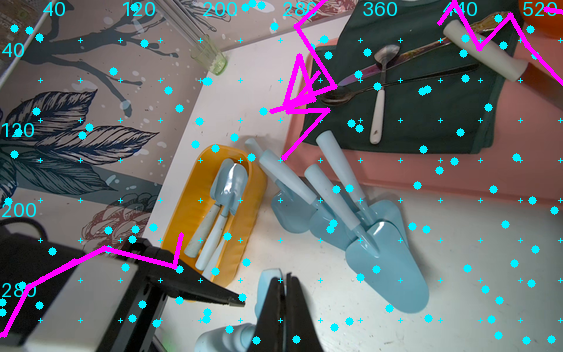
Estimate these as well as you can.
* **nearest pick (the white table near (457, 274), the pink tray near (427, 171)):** The white table
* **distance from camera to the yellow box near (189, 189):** 16.0 inches
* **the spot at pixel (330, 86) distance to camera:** 13.8 inches
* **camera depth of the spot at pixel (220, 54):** 22.7 inches
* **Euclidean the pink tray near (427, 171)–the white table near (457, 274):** 4.4 inches
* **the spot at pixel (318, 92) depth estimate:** 14.6 inches
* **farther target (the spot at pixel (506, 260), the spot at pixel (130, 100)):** The spot at pixel (130, 100)
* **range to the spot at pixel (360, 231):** 10.2 inches
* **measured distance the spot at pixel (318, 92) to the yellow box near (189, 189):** 12.4 inches
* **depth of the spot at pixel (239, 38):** 24.4 inches
